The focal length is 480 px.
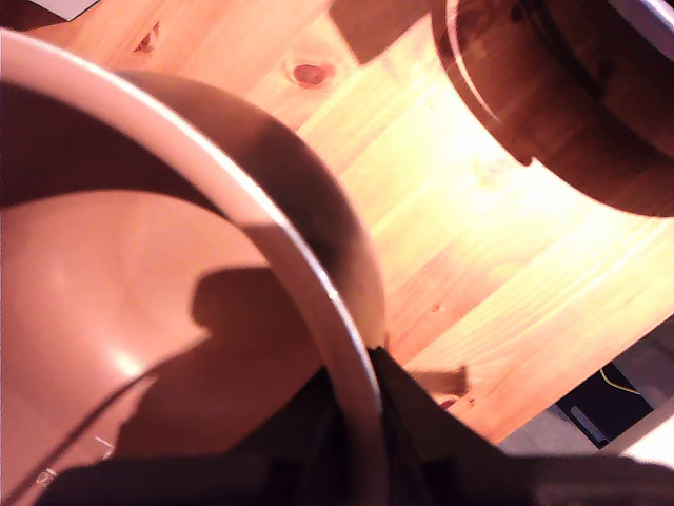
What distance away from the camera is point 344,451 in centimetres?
10.4

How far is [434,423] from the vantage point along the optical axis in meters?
0.089

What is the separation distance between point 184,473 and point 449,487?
3.2cm

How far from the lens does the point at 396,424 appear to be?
0.091m

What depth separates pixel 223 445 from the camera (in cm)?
18.4

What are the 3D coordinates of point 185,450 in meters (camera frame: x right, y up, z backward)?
(-0.059, -0.077, -0.184)

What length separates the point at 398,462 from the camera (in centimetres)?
9.2

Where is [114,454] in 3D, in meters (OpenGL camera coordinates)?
(-0.085, -0.077, -0.180)

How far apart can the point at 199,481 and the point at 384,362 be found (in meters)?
0.069

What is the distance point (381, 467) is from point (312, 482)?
0.028 metres

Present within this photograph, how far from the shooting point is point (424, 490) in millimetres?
71

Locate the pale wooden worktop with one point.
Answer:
(507, 264)

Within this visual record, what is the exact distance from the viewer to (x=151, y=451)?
0.183m

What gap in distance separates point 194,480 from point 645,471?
0.052 metres

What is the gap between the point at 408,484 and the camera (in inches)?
3.33
